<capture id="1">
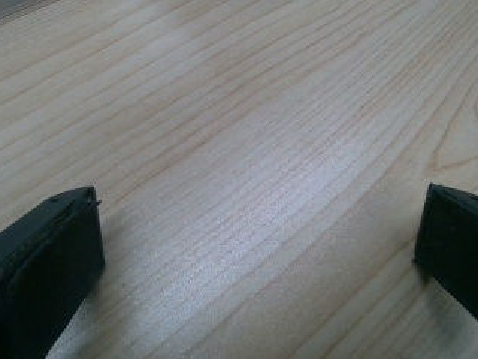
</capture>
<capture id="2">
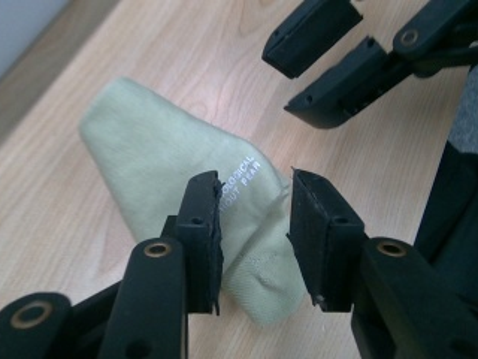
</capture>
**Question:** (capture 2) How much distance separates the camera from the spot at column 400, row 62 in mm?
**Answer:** 117

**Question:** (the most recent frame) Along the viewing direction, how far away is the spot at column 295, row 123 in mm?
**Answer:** 181

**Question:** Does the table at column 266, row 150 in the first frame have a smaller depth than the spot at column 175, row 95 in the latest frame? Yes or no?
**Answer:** Yes

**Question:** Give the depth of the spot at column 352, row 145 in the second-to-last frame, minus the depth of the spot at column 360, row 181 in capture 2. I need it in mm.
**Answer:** -60

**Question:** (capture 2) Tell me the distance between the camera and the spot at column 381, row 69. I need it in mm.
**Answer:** 124

